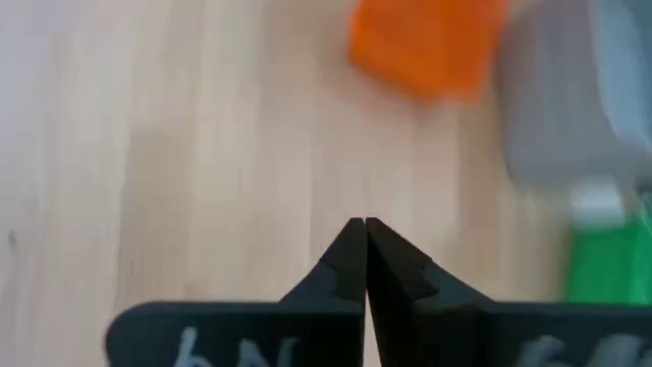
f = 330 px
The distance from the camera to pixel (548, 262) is 33.2 cm.
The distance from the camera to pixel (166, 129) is 24.7 cm.
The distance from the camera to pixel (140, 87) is 24.5 cm.
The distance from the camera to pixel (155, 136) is 24.5 cm.
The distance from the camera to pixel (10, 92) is 22.3 cm.
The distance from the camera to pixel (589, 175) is 29.1 cm.
